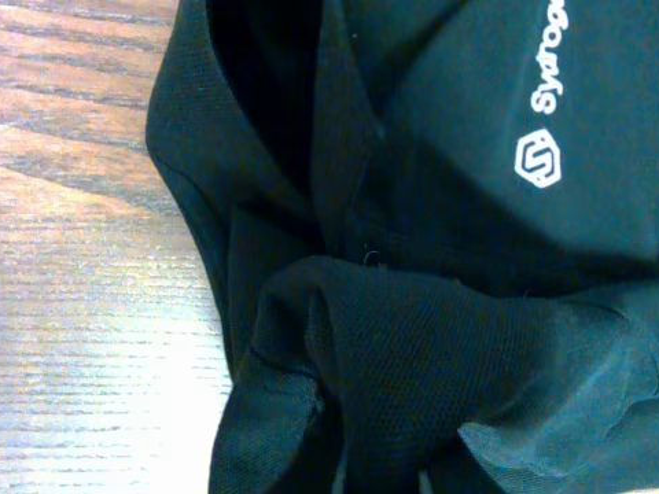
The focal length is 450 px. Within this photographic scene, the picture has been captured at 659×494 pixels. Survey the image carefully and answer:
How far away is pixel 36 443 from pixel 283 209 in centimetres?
11.7

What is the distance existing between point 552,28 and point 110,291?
0.650 ft

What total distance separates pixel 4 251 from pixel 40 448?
6.8 cm

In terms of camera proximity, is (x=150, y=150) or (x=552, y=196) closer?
(x=150, y=150)

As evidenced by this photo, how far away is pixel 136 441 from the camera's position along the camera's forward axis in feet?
0.542

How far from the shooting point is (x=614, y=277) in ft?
0.593

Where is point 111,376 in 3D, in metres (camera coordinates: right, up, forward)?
(-0.076, -0.046, 0.164)

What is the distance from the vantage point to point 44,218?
163 millimetres

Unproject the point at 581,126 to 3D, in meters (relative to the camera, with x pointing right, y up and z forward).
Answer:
(0.106, 0.051, 0.178)

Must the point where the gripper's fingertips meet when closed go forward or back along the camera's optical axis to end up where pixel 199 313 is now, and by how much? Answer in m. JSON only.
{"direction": "forward", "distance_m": 0.073}

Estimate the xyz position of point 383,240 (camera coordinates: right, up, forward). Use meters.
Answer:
(0.022, 0.002, 0.174)

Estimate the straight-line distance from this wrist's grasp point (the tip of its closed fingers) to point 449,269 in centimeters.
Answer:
9.3

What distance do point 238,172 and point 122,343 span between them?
0.074 m

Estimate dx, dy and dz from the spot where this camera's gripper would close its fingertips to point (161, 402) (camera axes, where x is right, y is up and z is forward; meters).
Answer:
(-0.068, -0.022, 0.071)

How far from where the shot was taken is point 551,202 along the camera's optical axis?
17.8 centimetres

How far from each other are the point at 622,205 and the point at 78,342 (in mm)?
220

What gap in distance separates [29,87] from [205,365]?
11.4 centimetres

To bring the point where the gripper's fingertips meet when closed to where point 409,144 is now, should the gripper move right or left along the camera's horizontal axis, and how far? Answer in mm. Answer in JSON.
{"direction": "right", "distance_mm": 23}

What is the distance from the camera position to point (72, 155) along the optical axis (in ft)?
0.538

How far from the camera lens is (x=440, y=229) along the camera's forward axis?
17.5cm

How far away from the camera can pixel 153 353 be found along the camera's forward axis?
166 mm

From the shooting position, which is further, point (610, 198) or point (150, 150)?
point (610, 198)

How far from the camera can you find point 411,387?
0.081 m

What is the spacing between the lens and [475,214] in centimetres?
17.6
